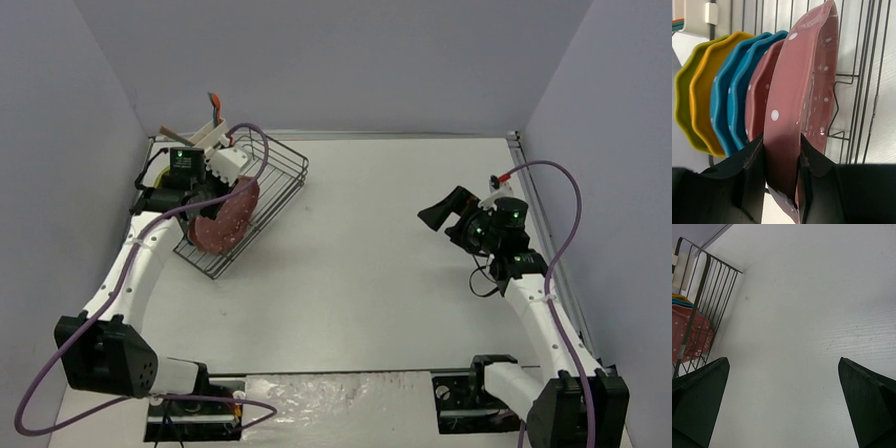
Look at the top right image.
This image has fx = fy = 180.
Calculate the distance from the standing plates seen at (721, 107) to the pink plate seen at (800, 93).
Answer:
0.127m or so.
Calculate the distance from the white boxy plastic caddy seen at (695, 16) to pixel (721, 91).
Answer:
0.153m or so.
Calculate the distance from pixel (680, 146) to pixel (696, 33).
Answer:
0.266m or so.
Calculate the distance from pixel (773, 22) to pixel (890, 180).
Answer:
0.378m or so.
Calculate the distance from pixel (895, 172) to pixel (753, 21).
Answer:
0.396m or so.
Tell me the distance between the camera and the pink plate seen at (800, 93).
Answer:
The camera is 0.100m from the pink plate seen at (800, 93).
